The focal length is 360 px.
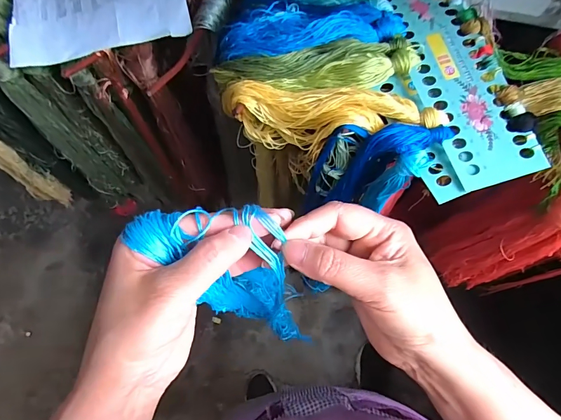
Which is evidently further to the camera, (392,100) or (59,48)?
(59,48)

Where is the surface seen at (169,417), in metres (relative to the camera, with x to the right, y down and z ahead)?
(-0.345, 0.649, 1.140)

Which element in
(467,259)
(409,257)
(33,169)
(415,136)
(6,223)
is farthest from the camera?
(6,223)

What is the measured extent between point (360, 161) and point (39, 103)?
54.4 cm

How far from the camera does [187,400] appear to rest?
116.3 cm

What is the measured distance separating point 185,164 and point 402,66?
1.566 ft

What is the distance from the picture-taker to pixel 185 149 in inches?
26.48

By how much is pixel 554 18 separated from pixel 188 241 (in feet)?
1.462

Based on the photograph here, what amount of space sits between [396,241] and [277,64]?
0.684ft

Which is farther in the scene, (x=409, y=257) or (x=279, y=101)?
(x=279, y=101)

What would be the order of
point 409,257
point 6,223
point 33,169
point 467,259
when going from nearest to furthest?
point 409,257 → point 467,259 → point 33,169 → point 6,223

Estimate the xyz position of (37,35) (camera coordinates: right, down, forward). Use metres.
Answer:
(-0.287, -0.207, 0.434)

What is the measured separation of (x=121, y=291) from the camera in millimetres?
206

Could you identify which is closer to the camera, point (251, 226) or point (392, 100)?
point (251, 226)

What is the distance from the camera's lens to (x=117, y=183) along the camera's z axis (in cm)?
85.6

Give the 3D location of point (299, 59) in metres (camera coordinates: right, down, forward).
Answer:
(0.019, -0.146, 0.349)

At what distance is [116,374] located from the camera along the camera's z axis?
0.198 meters

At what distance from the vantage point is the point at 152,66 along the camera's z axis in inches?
19.58

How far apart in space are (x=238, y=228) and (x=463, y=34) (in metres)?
0.291

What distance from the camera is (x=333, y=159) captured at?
0.372 metres

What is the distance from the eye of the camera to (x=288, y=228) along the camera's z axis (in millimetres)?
235

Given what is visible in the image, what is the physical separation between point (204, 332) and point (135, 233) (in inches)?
43.49

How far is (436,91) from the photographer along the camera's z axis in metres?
0.331
